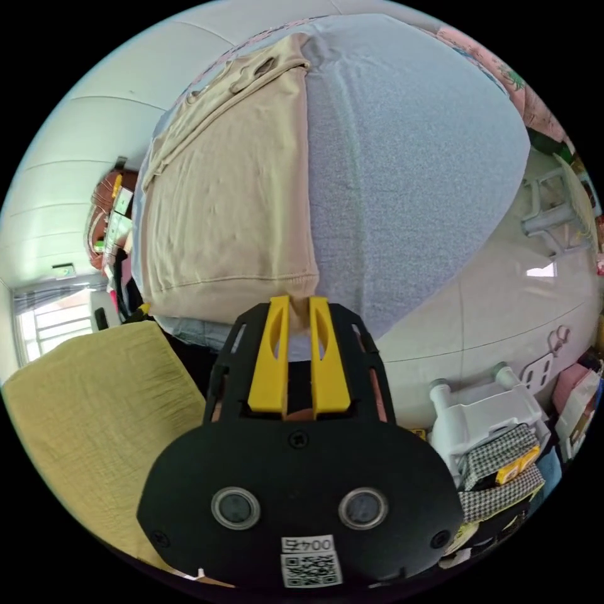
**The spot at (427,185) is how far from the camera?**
11.1cm.

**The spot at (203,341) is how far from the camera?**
27.0cm.

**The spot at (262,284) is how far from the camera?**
18.9cm.

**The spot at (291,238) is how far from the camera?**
15.8cm.

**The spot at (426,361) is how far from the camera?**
80.4cm.

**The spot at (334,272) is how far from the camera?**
16.4cm.

